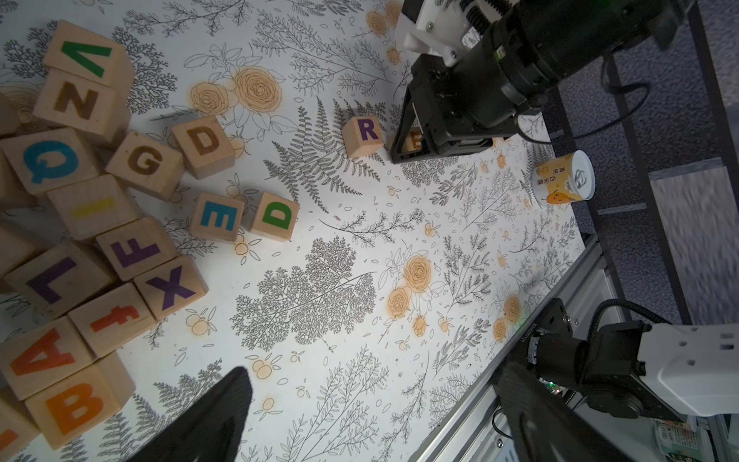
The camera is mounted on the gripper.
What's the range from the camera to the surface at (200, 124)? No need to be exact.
18 cm
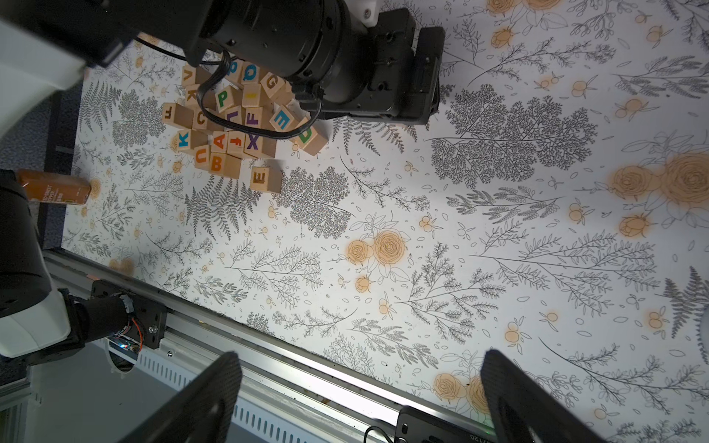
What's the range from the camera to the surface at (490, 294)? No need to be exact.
27 cm
